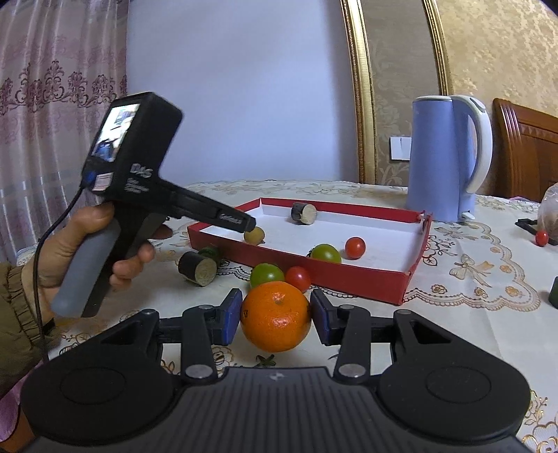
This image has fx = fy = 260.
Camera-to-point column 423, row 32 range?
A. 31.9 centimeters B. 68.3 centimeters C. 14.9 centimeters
B
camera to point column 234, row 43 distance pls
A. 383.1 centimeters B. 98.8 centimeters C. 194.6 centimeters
B
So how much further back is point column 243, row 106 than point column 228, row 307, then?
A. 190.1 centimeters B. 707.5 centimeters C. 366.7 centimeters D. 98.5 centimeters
D
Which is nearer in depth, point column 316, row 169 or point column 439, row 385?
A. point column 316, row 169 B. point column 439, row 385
B
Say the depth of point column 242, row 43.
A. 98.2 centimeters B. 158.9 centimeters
A
